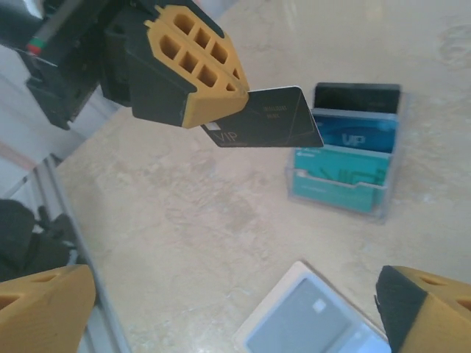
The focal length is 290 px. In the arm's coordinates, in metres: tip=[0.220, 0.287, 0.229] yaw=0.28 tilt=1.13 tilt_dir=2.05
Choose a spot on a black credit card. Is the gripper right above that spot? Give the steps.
Black credit card: pixel (275, 119)
Where the gripper would land: (329, 343)
Error right in the image ≈ 0.010 m (as if seen from straight overhead; perspective puts the point's pixel left of the landing spot)
Error up in the image ≈ 0.107 m
Image right, in the arm's axes = (cos(yaw), sin(yaw)) = (cos(0.28), sin(0.28)) = (0.961, 0.276)
Image up, in the arm's axes = (-sin(yaw), cos(yaw)) = (-0.276, 0.961)
Move = error right · image right + error up · image up = 0.010 · (0.961, 0.276) + 0.107 · (-0.276, 0.961) = (-0.020, 0.106) m
Goal = tip + move = (0.220, 0.287) + (-0.020, 0.106) = (0.200, 0.393) m
Length of the move = √((-0.020)² + 0.106²) = 0.108 m
Lined up (within 0.02 m)? 0.108 ≥ 0.02, so no
